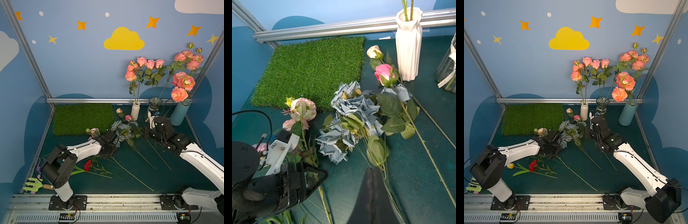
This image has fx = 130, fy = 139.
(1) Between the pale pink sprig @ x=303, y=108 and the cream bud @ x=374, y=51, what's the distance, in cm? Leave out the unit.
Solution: 28.5
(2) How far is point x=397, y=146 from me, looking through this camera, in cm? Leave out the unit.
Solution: 30.9
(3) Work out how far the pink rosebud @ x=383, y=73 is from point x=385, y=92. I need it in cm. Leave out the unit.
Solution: 5.0
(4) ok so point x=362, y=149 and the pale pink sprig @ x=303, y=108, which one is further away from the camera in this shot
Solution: pale pink sprig @ x=303, y=108
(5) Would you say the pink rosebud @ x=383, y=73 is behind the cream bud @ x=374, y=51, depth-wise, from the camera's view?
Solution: no
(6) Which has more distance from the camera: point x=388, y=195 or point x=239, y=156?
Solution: point x=388, y=195
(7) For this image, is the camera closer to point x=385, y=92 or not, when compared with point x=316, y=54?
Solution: yes
